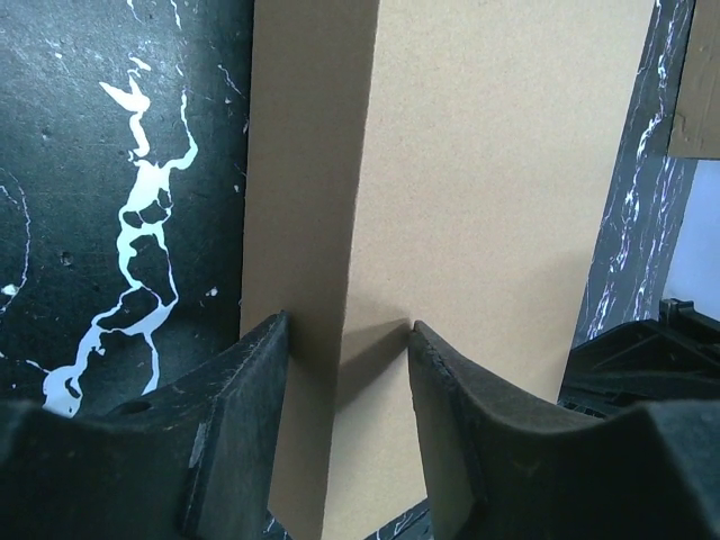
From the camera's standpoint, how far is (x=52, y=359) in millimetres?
134

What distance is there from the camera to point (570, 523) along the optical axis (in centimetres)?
4.6

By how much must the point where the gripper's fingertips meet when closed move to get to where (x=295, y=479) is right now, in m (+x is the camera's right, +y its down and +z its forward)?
(-0.018, 0.053, 0.003)

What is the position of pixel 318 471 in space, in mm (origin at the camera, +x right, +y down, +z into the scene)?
(-10, 64, 140)

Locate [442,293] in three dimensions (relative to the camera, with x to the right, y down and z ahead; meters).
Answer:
(0.031, 0.007, 0.151)

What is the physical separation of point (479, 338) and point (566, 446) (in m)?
0.138

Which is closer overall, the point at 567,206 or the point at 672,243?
the point at 567,206

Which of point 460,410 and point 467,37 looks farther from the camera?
point 467,37

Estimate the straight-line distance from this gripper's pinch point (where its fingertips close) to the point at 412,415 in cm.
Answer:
4.2

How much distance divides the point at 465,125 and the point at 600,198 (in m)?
0.129

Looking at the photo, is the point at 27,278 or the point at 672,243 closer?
the point at 27,278

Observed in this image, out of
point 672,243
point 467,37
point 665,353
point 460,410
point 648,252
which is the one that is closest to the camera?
point 460,410

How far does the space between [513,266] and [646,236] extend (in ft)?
1.462

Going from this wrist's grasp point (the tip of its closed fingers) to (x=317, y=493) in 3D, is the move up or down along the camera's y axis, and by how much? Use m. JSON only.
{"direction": "down", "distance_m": 0.053}

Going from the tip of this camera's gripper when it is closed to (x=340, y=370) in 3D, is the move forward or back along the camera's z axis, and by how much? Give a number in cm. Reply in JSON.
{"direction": "back", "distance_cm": 2.2}

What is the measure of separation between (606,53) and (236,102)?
0.157 metres

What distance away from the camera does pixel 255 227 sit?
154 millimetres

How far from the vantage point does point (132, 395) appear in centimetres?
15.4

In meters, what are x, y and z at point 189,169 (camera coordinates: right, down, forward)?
(-0.054, -0.035, 0.147)

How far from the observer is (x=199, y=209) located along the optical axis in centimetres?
15.3

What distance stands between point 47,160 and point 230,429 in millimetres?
94

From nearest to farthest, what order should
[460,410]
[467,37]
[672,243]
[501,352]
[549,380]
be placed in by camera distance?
[460,410] < [467,37] < [501,352] < [549,380] < [672,243]

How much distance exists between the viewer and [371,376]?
138 mm

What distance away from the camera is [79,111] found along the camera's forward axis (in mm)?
122

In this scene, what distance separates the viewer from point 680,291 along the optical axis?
68.1 centimetres

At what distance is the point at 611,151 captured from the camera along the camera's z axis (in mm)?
218

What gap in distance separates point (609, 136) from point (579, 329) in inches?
11.30
